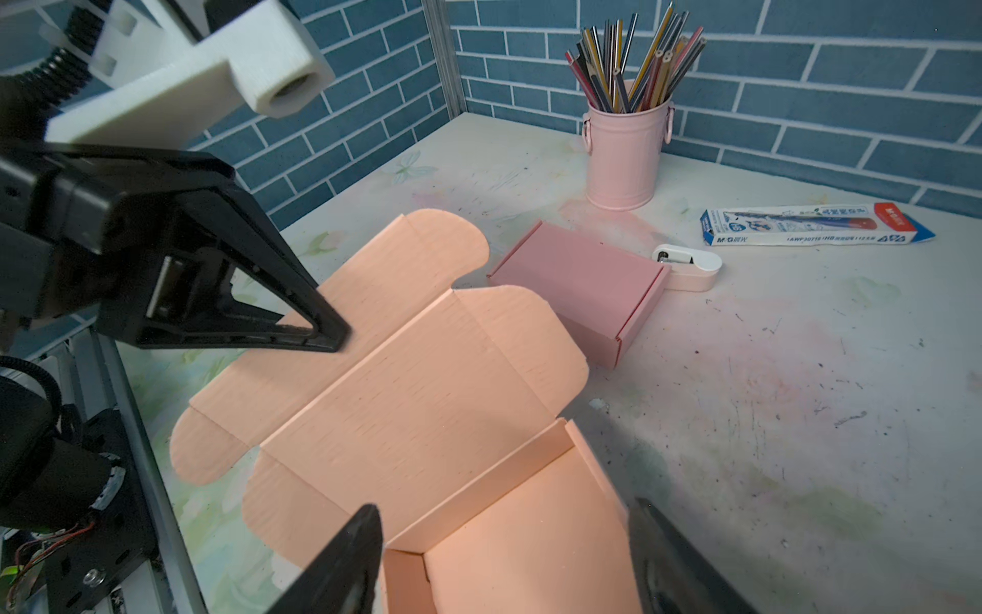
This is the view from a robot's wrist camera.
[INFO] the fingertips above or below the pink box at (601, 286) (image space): Below
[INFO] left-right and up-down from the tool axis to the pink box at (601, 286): Right: 102 millimeters, then down: 35 millimeters
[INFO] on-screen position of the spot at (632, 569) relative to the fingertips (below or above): Below
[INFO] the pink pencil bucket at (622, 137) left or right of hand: Right
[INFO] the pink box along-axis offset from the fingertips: 250 millimeters
